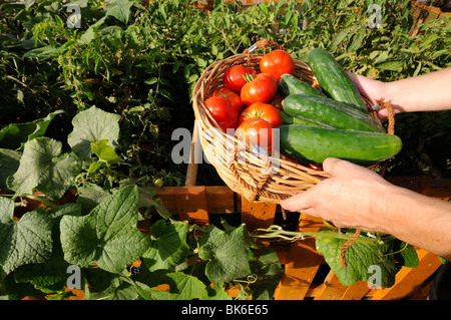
Of the green cucumber at 336,143 and the red tomato at 262,113, the object with the longer maximum extent is the green cucumber.
The real-world distance between the red tomato at 262,113 and the green cucumber at 336,143 is approximately 14.5 cm.
The red tomato at 262,113 appears at a camera distance of 60.9 cm.
